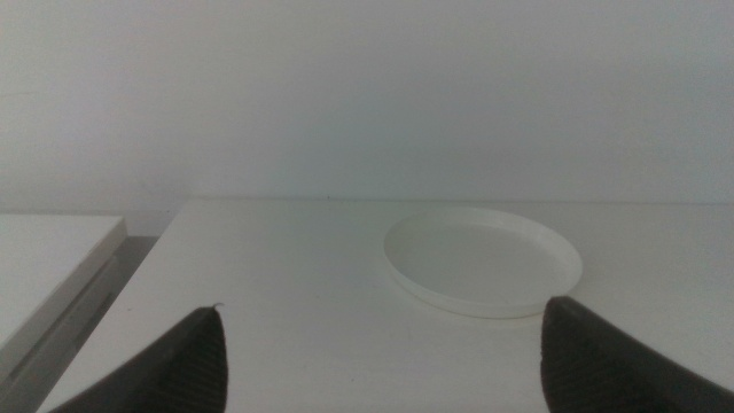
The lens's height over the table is 260 mm.
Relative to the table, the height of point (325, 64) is 159 mm.
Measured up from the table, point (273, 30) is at 194 mm.
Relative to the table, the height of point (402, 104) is 115 mm.
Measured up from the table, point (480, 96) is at 126 mm.
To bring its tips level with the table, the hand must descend 184 mm.
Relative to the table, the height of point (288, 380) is 0 mm.
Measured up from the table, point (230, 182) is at 17 mm.
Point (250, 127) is 86 mm above the table.
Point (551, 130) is 86 mm above the table.
